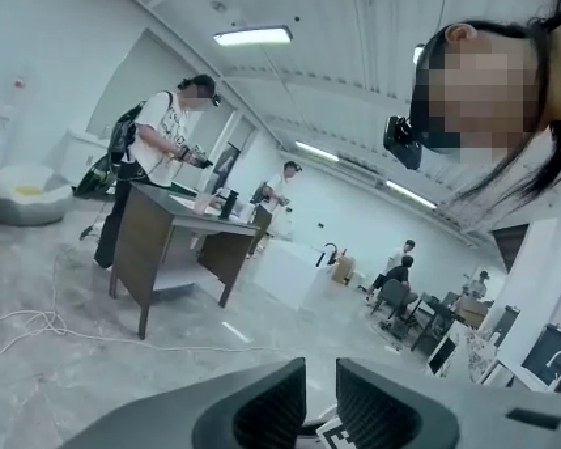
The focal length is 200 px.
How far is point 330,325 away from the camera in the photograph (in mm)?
1985

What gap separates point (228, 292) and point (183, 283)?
1.257 ft

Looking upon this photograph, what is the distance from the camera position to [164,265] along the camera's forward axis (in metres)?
1.390

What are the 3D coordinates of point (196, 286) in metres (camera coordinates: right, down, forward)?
(-0.767, 0.526, 1.692)

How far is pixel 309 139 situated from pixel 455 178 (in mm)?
2993

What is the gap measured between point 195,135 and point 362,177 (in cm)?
371.0

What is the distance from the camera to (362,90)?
7.338 feet

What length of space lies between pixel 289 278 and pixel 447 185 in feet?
10.983

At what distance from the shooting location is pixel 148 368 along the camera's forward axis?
736mm

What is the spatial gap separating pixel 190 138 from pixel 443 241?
5874mm

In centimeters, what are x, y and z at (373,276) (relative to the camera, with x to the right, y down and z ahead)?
(217.8, 119.6, 418.2)

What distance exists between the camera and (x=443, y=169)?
2614mm

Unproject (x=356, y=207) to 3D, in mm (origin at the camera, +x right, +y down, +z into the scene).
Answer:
(1827, -459, 4625)

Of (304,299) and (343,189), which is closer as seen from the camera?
(304,299)

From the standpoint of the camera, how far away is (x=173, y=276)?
4.259 ft

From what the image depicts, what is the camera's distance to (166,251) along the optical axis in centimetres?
138.8

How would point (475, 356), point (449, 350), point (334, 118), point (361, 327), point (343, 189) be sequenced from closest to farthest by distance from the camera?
1. point (475, 356)
2. point (449, 350)
3. point (361, 327)
4. point (334, 118)
5. point (343, 189)

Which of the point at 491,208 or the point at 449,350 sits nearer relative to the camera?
the point at 449,350

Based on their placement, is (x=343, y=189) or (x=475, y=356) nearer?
(x=475, y=356)

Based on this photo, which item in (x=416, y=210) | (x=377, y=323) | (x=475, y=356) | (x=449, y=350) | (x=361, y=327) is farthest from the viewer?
(x=416, y=210)

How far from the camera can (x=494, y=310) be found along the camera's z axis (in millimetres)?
1487

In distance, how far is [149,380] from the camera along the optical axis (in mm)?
679

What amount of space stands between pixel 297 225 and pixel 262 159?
78.41 inches
